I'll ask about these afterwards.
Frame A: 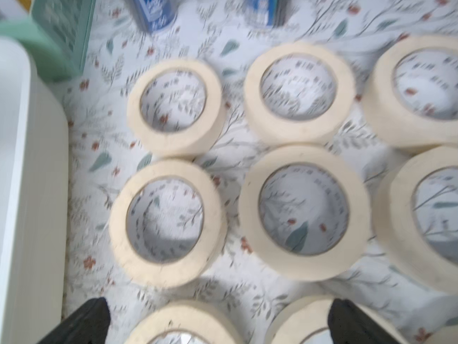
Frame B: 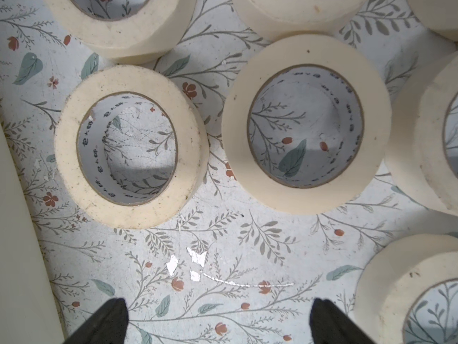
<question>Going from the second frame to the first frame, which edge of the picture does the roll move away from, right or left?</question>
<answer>Left.</answer>
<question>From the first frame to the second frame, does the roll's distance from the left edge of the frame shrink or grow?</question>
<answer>Shrink.</answer>
